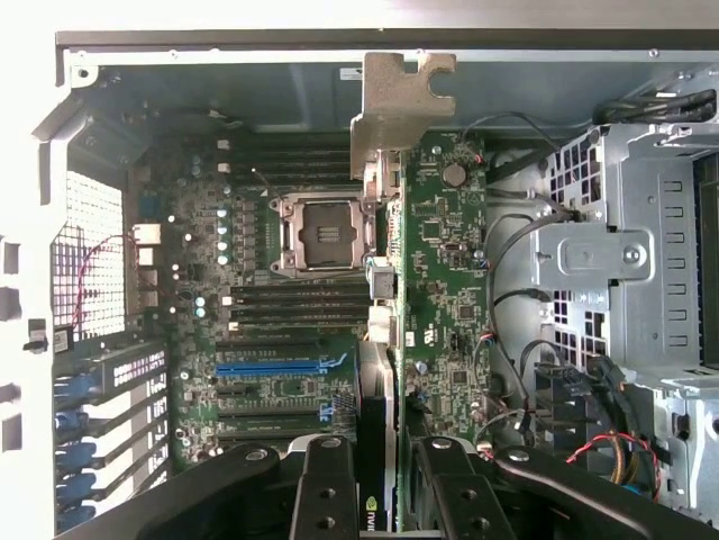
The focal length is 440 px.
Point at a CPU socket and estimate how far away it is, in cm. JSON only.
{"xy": [326, 230], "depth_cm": 39.1}
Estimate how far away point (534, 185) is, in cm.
41.6
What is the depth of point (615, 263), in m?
0.32
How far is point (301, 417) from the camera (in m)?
0.39
